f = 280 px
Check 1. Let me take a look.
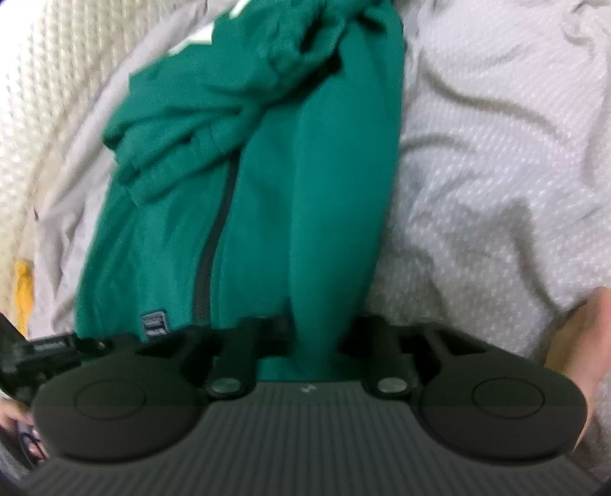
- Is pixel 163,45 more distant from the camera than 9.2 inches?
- Yes.
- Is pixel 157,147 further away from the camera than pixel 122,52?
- No.
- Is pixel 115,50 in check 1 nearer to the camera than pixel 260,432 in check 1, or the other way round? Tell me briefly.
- Pixel 260,432 in check 1 is nearer.
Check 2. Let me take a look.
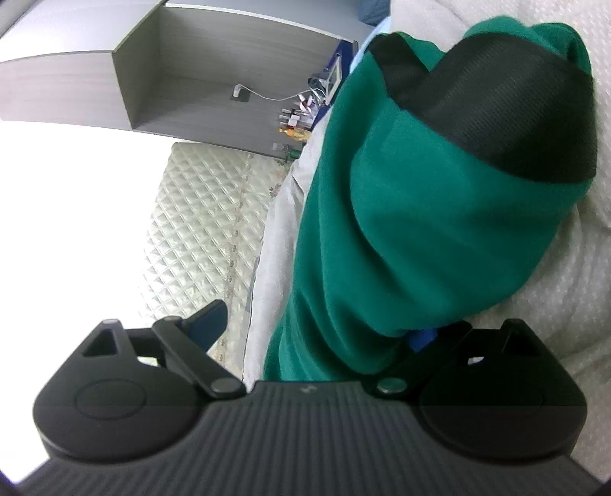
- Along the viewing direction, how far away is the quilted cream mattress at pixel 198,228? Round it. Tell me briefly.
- Depth: 39 inches.
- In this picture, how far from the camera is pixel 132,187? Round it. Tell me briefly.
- Roughly 41 inches from the viewpoint.
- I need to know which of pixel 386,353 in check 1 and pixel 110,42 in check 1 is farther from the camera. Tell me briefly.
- Pixel 110,42 in check 1.
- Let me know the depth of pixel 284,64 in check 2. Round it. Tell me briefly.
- Its depth is about 45 inches.
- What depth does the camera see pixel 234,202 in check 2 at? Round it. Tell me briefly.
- Estimated at 42 inches.
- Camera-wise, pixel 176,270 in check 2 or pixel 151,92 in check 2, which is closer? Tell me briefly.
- Should be pixel 176,270 in check 2.
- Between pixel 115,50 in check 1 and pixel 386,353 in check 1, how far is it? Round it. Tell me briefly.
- 43 inches
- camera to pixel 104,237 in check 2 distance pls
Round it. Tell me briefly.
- I'd estimate 38 inches.
